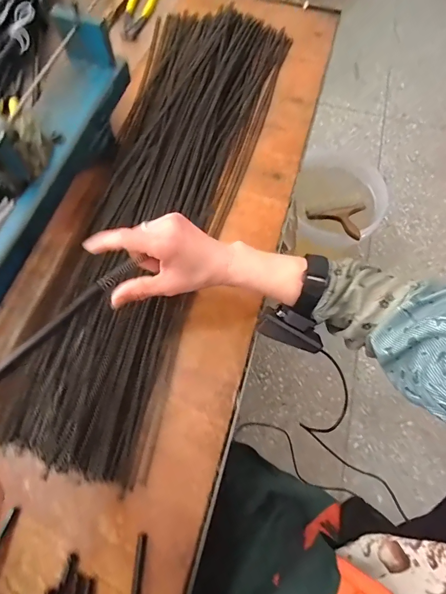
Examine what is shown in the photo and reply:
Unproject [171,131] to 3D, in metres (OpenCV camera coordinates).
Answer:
(-0.080, -0.257, 0.506)

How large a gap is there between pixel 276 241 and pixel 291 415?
0.726 metres

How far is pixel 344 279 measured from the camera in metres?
0.340

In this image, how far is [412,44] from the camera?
1588 millimetres

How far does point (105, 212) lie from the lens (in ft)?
1.533

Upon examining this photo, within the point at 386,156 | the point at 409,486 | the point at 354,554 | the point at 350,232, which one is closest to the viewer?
the point at 354,554

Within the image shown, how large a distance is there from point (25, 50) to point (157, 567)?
746mm

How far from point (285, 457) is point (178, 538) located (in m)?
0.717

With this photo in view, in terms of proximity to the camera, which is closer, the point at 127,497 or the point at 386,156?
the point at 127,497

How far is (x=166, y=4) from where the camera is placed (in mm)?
621

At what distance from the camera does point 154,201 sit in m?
0.469

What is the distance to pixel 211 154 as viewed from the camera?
19.79 inches

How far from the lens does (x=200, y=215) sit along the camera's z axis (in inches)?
18.28

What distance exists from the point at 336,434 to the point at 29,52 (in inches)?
45.66

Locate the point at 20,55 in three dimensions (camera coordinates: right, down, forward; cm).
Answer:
(-33.2, -39.4, 51.8)

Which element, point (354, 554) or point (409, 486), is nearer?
point (354, 554)

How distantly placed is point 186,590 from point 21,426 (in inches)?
9.30

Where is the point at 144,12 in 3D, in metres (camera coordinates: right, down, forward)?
(-0.149, -0.538, 0.610)

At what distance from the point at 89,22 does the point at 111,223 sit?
248 mm

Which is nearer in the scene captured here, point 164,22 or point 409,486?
point 164,22

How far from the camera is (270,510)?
409 millimetres

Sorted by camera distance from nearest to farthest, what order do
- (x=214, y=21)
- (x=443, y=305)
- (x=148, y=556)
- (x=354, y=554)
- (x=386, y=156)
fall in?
(x=354, y=554) → (x=443, y=305) → (x=148, y=556) → (x=214, y=21) → (x=386, y=156)

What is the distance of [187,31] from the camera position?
589 millimetres
